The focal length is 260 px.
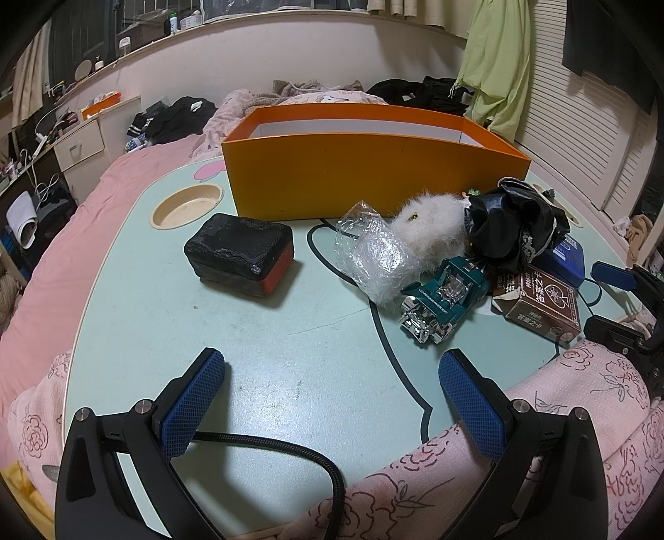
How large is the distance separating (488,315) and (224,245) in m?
0.16

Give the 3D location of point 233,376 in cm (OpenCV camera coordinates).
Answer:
(-4.7, 4.7, 11.2)

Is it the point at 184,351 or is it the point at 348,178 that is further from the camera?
the point at 348,178

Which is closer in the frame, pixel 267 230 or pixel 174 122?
pixel 267 230

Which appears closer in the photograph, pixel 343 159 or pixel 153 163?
pixel 343 159

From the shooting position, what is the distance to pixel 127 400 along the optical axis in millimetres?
95

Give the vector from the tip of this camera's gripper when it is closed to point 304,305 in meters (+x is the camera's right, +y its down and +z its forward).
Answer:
(-0.014, -0.021, 0.010)

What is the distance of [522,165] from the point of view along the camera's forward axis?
5.92 inches

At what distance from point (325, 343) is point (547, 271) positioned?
0.536 feet

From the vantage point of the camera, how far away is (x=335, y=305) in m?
0.14

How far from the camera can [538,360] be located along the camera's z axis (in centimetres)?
10.9

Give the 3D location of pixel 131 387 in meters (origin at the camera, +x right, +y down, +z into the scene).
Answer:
(-0.111, 0.060, 0.101)

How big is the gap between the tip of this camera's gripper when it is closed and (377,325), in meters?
0.03

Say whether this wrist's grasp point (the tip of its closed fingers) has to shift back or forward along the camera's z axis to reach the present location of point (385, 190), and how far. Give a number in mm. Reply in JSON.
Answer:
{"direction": "forward", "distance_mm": 35}

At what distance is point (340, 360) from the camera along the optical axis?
119 millimetres

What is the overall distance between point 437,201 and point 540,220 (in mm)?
66

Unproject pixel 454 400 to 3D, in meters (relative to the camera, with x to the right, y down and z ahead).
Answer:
(0.052, 0.051, 0.090)

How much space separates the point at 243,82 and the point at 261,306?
4.527 ft

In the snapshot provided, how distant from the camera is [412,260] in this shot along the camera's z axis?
0.12 m

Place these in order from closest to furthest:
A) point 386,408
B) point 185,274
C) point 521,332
point 386,408
point 521,332
point 185,274

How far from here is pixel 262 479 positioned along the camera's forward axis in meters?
0.08

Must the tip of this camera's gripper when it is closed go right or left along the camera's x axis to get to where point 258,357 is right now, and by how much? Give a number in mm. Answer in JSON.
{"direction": "left", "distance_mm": 36}

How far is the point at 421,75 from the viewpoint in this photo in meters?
1.01

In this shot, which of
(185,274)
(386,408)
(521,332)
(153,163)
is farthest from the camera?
(153,163)

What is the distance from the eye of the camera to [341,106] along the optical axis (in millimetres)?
219

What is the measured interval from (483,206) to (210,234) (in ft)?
0.51

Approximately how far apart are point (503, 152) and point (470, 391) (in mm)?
170
